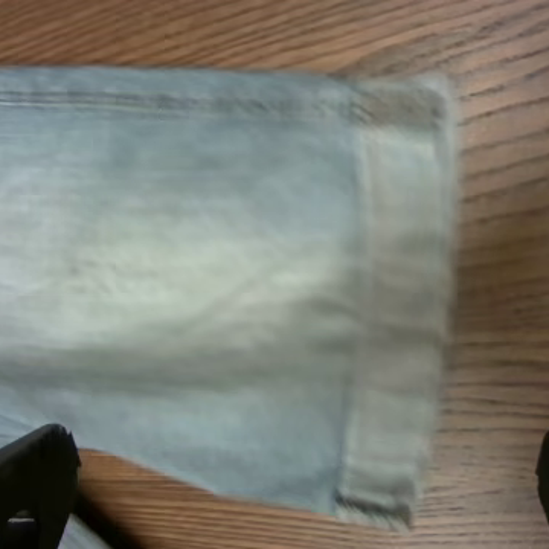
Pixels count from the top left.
**Question:** Starting from the middle of the photo, should the arm slide right or left to avoid the stitched hem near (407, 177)?
**Answer:** left

**Question:** If this photo were rotated a quarter turn clockwise, which part would the stitched hem end up in, top or bottom?
**Answer:** bottom

